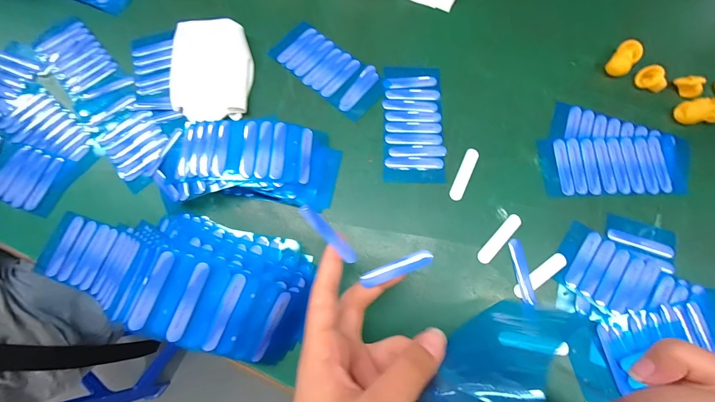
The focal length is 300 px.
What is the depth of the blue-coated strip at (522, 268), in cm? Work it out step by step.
Opposite edges: (513, 239), (530, 305)
Actual size ≈ 5.6 cm
Size in pixels = sqrt((530 - 513)^2 + (305 - 239)^2) = 68 px
Depth = focal length * actual size / size in pixels = 300 * 5.6 / 68 = 24.7 cm
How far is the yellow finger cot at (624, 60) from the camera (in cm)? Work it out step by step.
Opposite edges: (639, 40), (609, 76)
Actual size ≈ 4.5 cm
Size in pixels = sqrt((639 - 609)^2 + (76 - 40)^2) = 47 px
Depth = focal length * actual size / size in pixels = 300 * 4.5 / 47 = 28.7 cm
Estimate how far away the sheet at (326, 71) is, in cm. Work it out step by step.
Opposite edges: (286, 34), (375, 102)
Actual size ≈ 11.1 cm
Size in pixels = sqrt((375 - 286)^2 + (102 - 34)^2) = 112 px
Depth = focal length * actual size / size in pixels = 300 * 11.1 / 112 = 29.7 cm
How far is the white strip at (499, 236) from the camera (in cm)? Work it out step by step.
Opposite edges: (518, 216), (480, 262)
Actual size ≈ 5.0 cm
Size in pixels = sqrt((518 - 480)^2 + (262 - 216)^2) = 60 px
Depth = focal length * actual size / size in pixels = 300 * 5.0 / 60 = 25.0 cm
